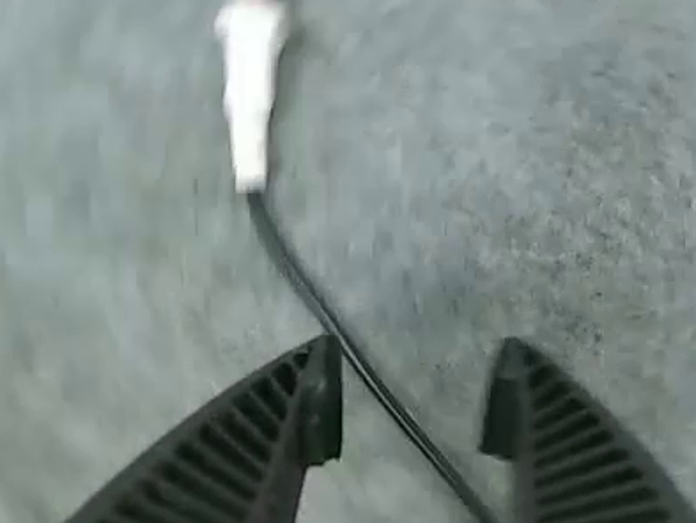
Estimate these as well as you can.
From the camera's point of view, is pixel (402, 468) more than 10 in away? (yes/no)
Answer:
No
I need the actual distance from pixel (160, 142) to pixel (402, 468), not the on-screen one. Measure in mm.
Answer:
98 mm
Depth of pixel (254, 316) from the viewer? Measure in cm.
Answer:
19.3 cm
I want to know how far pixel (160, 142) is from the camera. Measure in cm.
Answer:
19.6 cm
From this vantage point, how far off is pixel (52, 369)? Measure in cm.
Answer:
18.4 cm
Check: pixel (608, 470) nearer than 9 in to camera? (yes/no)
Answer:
Yes
